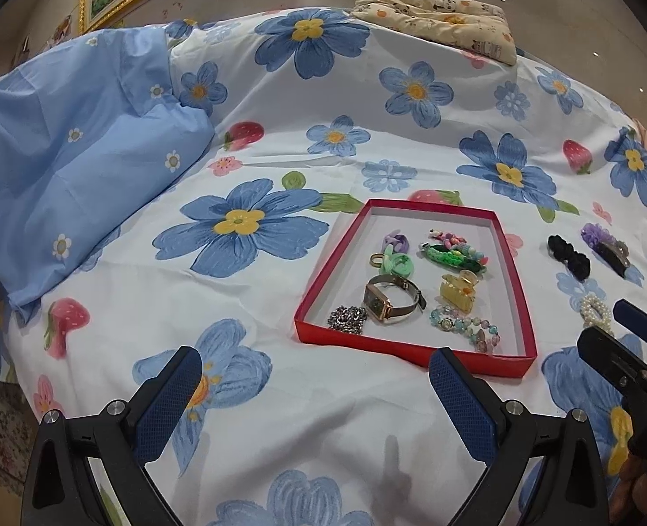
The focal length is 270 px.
The range from the camera to pixel (192, 469) is 11.8 cm.
The camera's distance to the gold watch near (387, 301) comes out to 24.8 cm.
The camera sees the bedsheet near (283, 400) at a depth of 15.1 cm.
The distance from the camera to pixel (450, 458) is 12.0 cm.
As far as I can tell, pixel (122, 341) is 22.2 cm from the camera.
